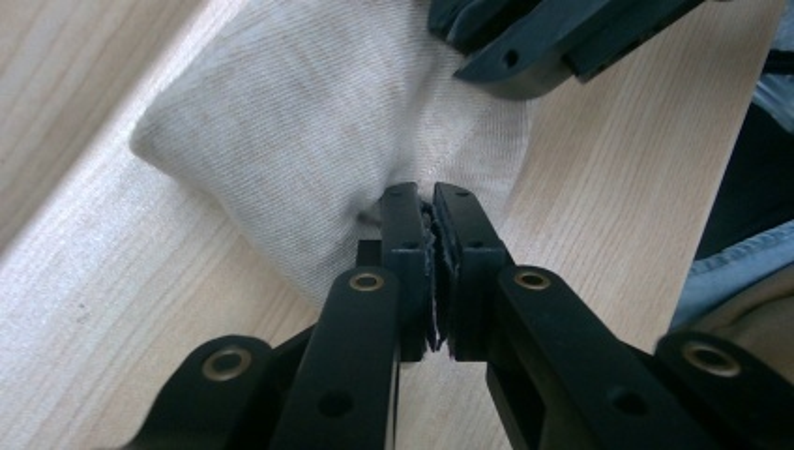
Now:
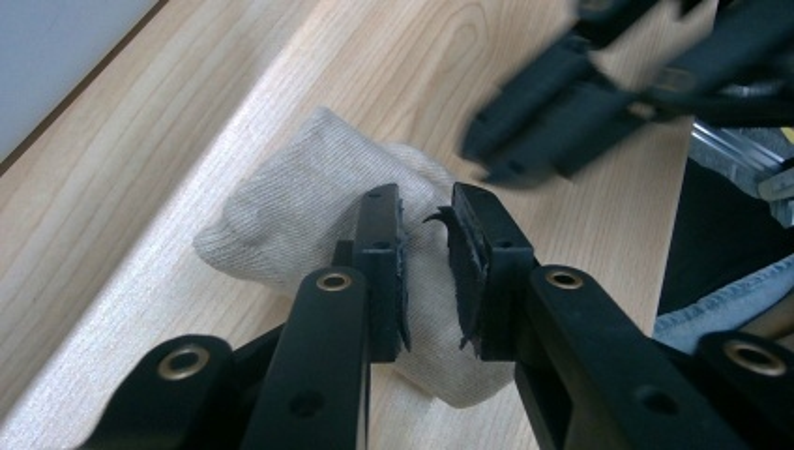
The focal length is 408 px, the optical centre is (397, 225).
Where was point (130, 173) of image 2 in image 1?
[110, 24]
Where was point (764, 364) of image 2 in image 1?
on the gripper
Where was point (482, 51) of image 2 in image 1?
out of view
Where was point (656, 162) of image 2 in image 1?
[726, 70]
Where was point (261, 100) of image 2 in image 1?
out of view
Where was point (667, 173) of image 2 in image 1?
[737, 84]
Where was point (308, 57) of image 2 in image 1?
out of view
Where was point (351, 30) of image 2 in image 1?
out of view
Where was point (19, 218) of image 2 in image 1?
out of view
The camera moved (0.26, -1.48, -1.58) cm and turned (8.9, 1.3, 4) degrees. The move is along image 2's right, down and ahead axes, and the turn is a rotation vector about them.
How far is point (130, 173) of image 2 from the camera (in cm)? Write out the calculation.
Match in image 1: (110, 24)
Lens distortion: small
Without the rotation = (110, 24) rotated by (-8.9, -1.3, -4) degrees = (102, 115)
Disparity in y = 115 - 173 = -58 px
Pixels from centre = 115 - 225 = -110 px
Depth = (focal length * move down - pixels from centre * move ahead) / disparity = (408 * (-1.48) - (-110) * (-1.58)) / (-58) = (-603.84 - 173.8) / (-58) = -777.64 / (-58) = 13.4 cm
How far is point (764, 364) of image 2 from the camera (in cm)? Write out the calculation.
Match in image 1: it moves with the camera, so can't triangulate
Depth by eye ~ 5.6 cm
